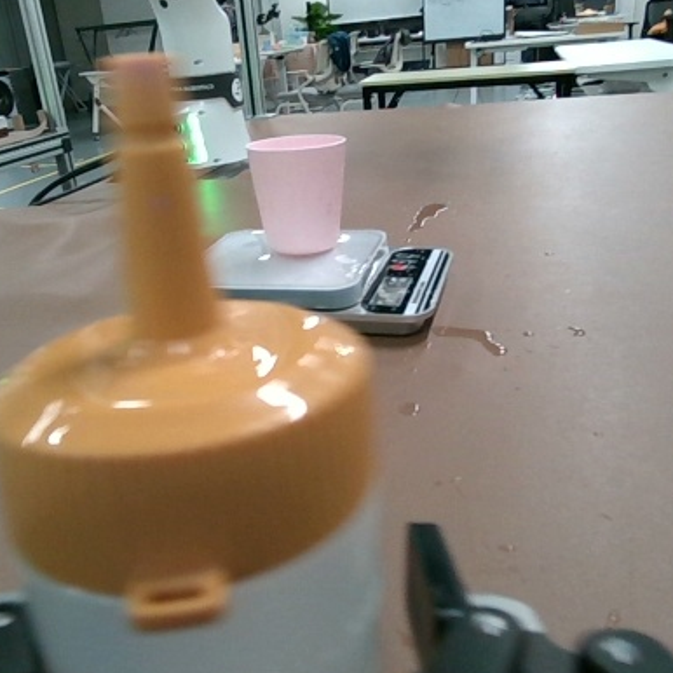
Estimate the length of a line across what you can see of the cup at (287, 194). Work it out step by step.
True span: about 6.6 cm
Endpoints: (255, 194), (342, 194)
Span in the image = 342 - 255 = 87 px
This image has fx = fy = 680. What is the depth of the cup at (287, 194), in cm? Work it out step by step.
Distance from the camera = focal length * true span / span in the image = 680 * 6.6 / 87 = 51.6 cm
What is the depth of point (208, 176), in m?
1.05
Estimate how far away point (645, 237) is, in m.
0.61
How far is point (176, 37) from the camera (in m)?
1.01
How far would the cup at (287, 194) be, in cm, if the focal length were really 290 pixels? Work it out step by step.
Distance from the camera = focal length * true span / span in the image = 290 * 6.6 / 87 = 22.0 cm
